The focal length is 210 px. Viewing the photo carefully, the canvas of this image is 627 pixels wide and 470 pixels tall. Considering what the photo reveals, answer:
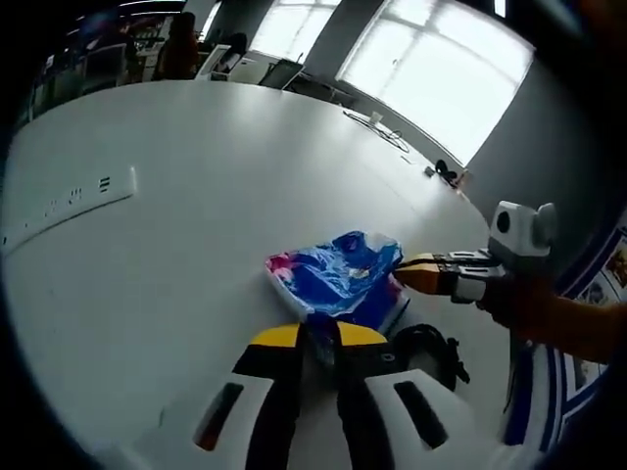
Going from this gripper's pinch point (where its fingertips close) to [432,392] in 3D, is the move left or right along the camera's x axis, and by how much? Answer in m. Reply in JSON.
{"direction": "right", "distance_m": 0.041}

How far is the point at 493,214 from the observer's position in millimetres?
1403

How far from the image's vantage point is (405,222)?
351 mm

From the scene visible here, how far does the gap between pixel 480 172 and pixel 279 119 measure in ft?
6.00

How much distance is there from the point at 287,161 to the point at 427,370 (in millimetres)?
339

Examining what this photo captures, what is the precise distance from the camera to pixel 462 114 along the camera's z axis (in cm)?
133.8

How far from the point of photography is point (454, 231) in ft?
1.58

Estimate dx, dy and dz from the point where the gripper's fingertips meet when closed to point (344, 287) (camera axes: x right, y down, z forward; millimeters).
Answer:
(22, -10, 27)

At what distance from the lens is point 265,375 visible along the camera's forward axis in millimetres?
66

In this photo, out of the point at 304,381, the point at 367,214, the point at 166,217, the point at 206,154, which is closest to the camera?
the point at 304,381

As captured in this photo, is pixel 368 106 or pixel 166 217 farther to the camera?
pixel 368 106

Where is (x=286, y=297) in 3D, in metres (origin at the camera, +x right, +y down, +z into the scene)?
(-0.023, 0.044, 0.137)

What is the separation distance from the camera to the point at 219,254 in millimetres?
156

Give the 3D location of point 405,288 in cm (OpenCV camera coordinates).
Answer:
(10.4, 6.7, 22.9)

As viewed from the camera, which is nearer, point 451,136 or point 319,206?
point 319,206

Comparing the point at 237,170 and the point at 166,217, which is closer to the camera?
the point at 166,217

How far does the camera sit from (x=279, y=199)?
23.7cm

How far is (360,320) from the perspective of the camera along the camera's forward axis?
13.8 centimetres

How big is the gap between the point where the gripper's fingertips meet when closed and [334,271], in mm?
47

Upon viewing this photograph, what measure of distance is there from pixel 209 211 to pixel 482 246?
0.80 meters

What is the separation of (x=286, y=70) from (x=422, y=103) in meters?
1.45

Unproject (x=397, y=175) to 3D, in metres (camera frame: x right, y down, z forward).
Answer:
(0.220, -0.162, 0.538)

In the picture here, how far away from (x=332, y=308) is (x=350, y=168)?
1.081 ft

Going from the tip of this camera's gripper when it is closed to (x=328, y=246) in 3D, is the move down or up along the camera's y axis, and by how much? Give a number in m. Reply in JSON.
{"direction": "up", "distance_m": 0.038}

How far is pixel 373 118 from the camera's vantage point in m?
1.19

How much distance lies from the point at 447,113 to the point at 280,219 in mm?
2093

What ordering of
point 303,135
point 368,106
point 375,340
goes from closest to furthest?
point 375,340 < point 303,135 < point 368,106
